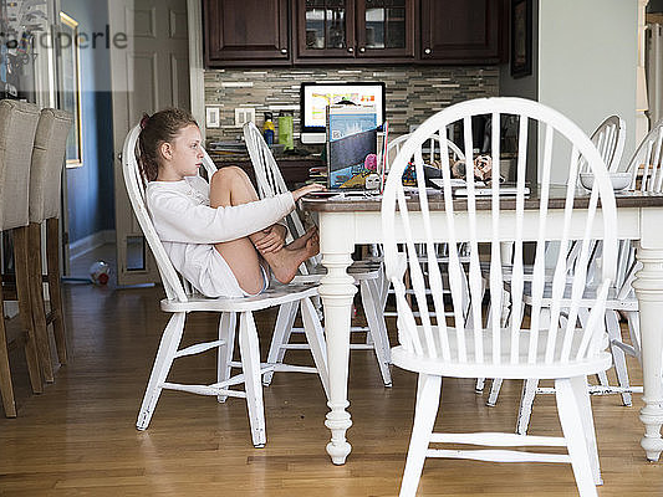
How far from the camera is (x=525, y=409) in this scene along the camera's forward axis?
106 inches

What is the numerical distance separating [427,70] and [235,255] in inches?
133

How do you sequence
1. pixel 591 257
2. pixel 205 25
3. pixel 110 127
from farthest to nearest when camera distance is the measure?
pixel 110 127
pixel 205 25
pixel 591 257

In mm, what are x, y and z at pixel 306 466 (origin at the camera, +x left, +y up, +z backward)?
(66, -578, -2511)

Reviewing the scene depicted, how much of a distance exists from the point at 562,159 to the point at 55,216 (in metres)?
2.63

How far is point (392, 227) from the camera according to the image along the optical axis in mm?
1989

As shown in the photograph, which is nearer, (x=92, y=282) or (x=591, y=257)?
(x=591, y=257)

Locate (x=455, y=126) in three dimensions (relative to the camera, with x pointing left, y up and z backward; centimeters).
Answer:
(-76, 75, -582)

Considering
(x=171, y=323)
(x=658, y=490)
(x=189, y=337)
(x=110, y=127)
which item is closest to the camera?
(x=658, y=490)

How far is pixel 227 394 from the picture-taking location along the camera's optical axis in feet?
9.03

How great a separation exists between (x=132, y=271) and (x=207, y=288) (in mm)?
3338

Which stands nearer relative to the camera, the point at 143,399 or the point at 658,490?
the point at 658,490

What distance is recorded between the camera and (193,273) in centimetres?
280

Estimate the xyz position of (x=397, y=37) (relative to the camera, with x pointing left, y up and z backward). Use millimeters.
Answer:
(-386, 1236, -5568)

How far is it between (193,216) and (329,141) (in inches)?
17.7

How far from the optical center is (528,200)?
2319 millimetres

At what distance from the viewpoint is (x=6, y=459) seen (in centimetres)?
263

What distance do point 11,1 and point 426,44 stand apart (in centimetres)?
252

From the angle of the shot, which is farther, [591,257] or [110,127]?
[110,127]

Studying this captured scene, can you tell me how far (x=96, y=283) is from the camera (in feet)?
20.2

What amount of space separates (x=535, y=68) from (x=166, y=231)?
285 cm

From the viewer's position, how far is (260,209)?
8.64ft

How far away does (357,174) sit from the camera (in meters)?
2.84
